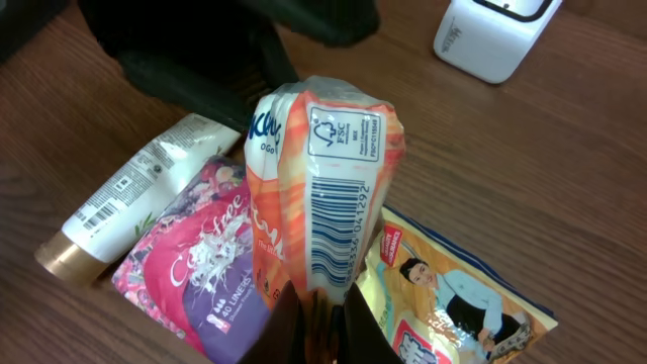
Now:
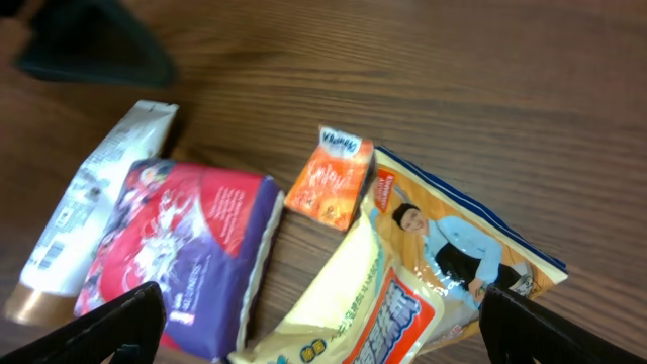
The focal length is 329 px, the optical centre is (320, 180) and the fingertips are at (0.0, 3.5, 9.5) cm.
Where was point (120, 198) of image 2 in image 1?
[191, 186]
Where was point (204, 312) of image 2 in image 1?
[240, 327]
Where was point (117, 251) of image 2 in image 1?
[173, 235]
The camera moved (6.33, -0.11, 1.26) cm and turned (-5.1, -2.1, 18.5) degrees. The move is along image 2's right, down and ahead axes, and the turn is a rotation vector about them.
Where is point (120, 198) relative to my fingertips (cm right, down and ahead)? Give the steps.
Match in image 1: (191, 186)
Lens distortion: small
Corrected for the turn = (191, 186) rotated by (5.1, 2.1, -18.5) degrees = (209, 195)
Disparity in x = 209 - 120 = 89 px
Pixels from centre = 209 - 320 = -111 px
Depth = (focal length * move right - pixels from centre * move ahead) / disparity = (329 * 6.33 - (-111) * 1.26) / 89 = (2082.57 - (-139.86)) / 89 = 2222.43 / 89 = 25.0 cm
Right of the camera ≈ -15.4 cm
Down from the camera ≈ 1.4 cm
Offset = (right, down, depth) - fingertips = (-15.4, 1.4, 25.0) - (0.0, 3.5, 9.5) = (-15.4, -2.1, 15.5) cm
Between the fingers? no
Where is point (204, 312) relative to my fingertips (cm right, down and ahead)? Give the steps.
Match in image 1: (240, 327)
Lens distortion: small
Corrected for the turn = (240, 327) rotated by (5.1, 2.1, -18.5) degrees = (299, 308)
Disparity in x = 299 - 204 = 95 px
Pixels from centre = 299 - 320 = -21 px
Depth = (focal length * move right - pixels from centre * move ahead) / disparity = (329 * 6.33 - (-21) * 1.26) / 95 = (2082.57 - (-26.46)) / 95 = 2109.03 / 95 = 22.2 cm
Right of the camera = (x - centre x) * depth / focal length = (204 - 320) * 22.2 / 329 = -7.8 cm
Down from the camera = (y - centre y) * depth / focal length = (312 - 180) * 22.2 / 329 = 8.9 cm
Offset = (right, down, depth) - fingertips = (-7.8, 8.9, 22.2) - (0.0, 3.5, 9.5) = (-7.8, 5.4, 12.7) cm
Between the fingers? no
